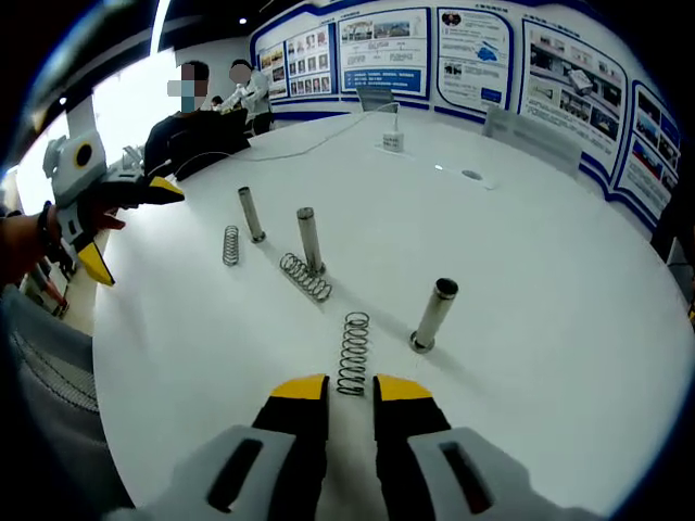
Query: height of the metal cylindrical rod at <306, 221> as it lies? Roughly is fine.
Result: Around 58 mm
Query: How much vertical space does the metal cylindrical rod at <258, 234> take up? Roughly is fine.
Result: Around 56 mm
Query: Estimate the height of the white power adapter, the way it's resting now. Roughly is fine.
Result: Around 41 mm
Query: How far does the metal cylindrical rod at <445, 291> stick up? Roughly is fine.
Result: Around 58 mm
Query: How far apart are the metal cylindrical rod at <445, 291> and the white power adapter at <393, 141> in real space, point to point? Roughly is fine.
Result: Around 391 mm
